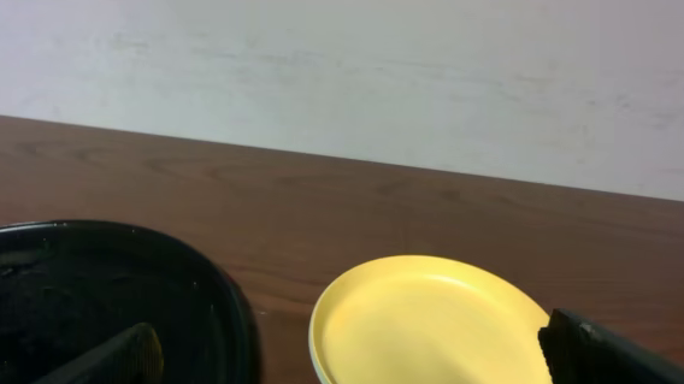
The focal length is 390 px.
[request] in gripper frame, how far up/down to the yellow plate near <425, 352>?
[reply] It's 154 mm down in the gripper's frame.
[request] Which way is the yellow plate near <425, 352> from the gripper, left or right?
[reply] My answer: right.
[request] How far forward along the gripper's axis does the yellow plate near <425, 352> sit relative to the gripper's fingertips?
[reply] Around 153 mm to go.
